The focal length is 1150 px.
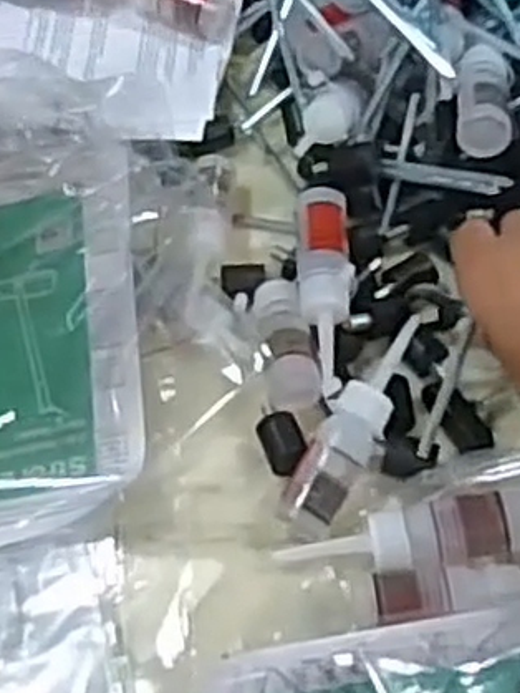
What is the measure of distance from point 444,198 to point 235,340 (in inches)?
5.73

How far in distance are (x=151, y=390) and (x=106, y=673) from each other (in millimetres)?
129

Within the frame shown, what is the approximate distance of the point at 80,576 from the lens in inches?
19.94

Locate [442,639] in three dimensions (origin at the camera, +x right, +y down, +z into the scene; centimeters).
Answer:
(7.1, 11.3, 46.6)

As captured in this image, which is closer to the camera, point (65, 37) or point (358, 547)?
point (358, 547)

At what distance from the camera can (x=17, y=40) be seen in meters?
0.710

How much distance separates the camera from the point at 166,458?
1.768ft

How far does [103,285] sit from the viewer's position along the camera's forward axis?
568 mm

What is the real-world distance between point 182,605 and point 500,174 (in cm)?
26.4

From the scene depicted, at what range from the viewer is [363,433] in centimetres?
52.4

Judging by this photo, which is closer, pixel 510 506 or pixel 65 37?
pixel 510 506

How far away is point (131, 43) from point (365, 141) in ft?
0.570

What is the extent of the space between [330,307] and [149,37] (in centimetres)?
25.5

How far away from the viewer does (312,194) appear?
0.587m

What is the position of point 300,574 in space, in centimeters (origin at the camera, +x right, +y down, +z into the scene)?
(1.7, 9.7, 50.9)

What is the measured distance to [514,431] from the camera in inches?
21.71

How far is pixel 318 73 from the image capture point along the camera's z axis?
1.944ft

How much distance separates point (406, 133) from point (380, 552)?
241mm

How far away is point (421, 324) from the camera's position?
56.3 cm

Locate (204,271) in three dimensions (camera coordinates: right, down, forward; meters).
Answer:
(-0.028, -0.038, 0.571)
